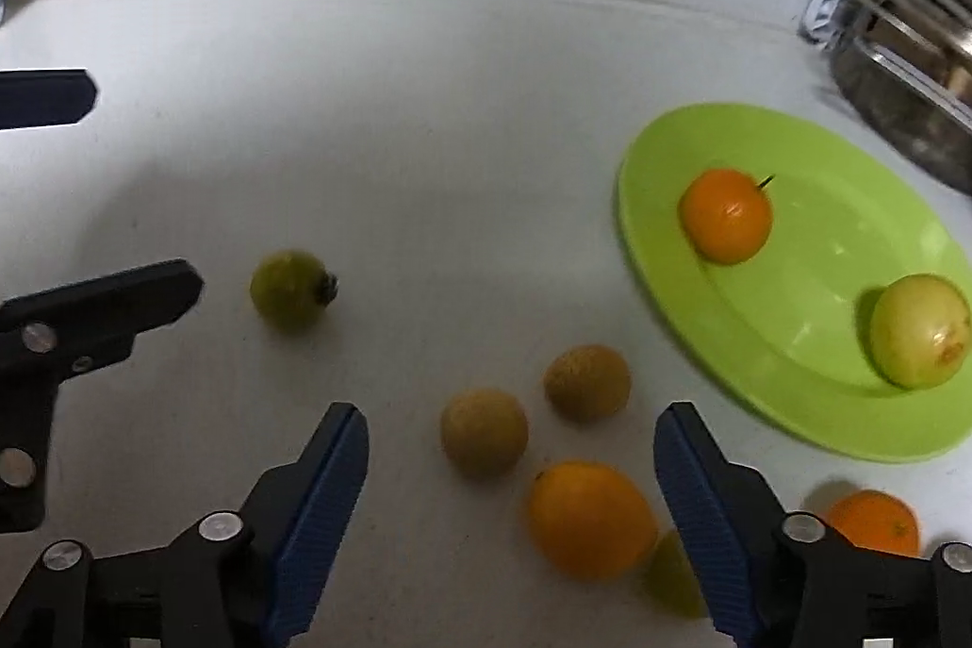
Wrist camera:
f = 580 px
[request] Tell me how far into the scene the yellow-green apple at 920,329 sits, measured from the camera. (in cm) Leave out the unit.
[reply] 19.0
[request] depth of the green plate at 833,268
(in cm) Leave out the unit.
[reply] 25.8
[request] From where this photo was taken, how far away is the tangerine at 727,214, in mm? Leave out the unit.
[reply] 223
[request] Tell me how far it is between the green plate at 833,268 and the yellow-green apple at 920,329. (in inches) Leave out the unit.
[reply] 2.9
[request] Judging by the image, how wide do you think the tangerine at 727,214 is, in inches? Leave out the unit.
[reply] 1.6
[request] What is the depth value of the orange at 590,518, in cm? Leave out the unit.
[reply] 14.2
